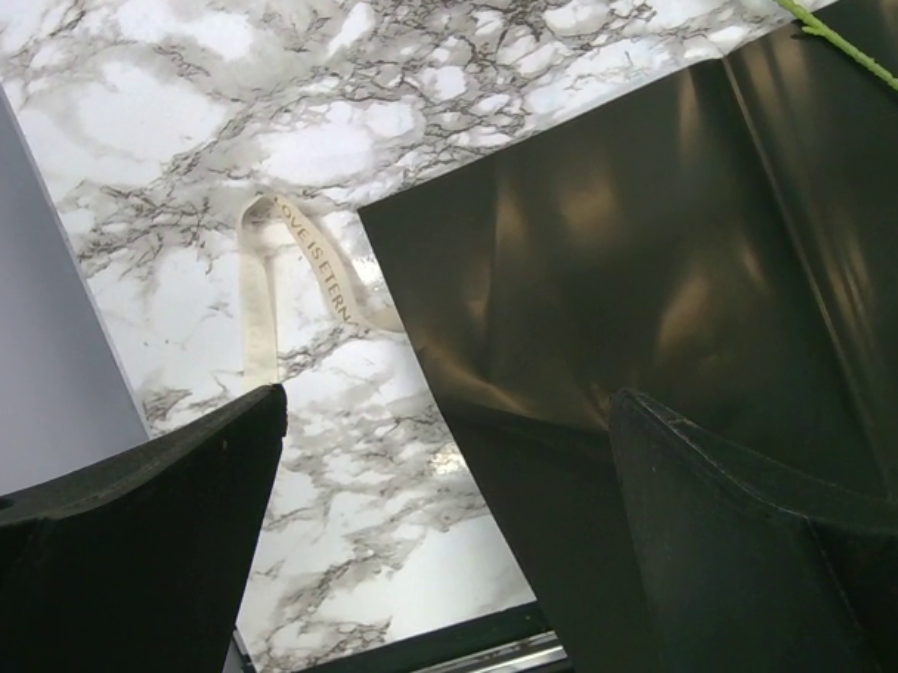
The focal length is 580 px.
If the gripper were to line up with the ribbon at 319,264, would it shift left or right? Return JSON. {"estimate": "left"}
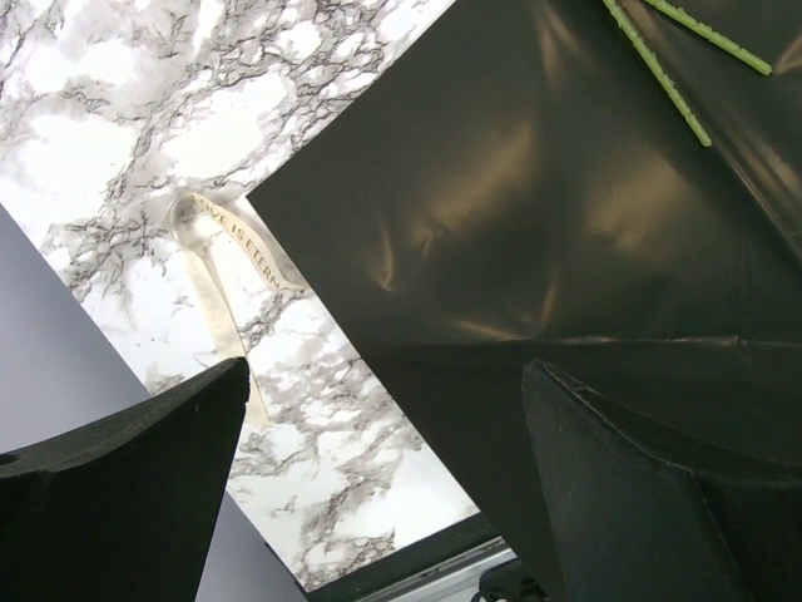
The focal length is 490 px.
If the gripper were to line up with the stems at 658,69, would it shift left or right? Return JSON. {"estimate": "right"}
